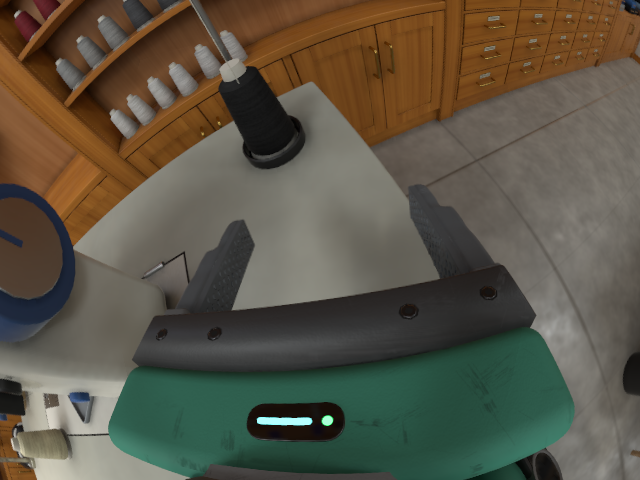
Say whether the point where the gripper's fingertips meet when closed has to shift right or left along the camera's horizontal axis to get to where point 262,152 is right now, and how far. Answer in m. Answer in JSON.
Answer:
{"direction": "left", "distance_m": 0.067}

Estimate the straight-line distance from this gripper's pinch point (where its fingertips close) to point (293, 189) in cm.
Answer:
12.9

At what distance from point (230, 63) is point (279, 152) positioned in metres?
0.114

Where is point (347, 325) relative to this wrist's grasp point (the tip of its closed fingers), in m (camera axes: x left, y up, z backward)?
(-0.002, -0.033, 0.093)

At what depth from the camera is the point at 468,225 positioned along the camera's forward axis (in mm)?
952

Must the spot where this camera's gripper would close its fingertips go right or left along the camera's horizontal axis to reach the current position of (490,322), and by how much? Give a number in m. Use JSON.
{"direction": "right", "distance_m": 0.033}

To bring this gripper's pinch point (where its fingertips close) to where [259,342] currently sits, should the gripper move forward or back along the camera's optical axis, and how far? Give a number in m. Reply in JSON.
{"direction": "back", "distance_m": 0.092}

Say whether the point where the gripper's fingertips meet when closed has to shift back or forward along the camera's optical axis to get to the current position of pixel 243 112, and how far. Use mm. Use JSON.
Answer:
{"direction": "forward", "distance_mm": 76}

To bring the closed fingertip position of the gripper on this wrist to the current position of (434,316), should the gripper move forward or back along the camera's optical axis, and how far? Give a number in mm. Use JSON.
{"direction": "back", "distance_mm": 98}

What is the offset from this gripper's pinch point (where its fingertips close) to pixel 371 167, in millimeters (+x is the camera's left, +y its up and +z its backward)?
(-48, 60, -105)

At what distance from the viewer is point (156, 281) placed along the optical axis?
27.4 cm

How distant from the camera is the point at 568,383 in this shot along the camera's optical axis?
591 millimetres

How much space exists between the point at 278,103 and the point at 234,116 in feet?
0.156

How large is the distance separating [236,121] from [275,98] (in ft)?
0.152

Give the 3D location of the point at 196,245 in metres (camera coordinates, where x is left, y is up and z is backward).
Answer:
(0.139, -0.006, -0.277)

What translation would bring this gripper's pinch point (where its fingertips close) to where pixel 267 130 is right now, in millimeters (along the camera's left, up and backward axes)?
(57, 98, -100)

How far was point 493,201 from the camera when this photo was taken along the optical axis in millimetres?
957

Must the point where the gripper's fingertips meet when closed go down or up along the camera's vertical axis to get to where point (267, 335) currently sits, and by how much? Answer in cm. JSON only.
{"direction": "down", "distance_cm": 3.7}

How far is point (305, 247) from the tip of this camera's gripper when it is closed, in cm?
9.3

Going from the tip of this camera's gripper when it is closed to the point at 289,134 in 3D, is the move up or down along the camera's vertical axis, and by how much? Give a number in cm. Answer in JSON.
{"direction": "up", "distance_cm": 10.2}
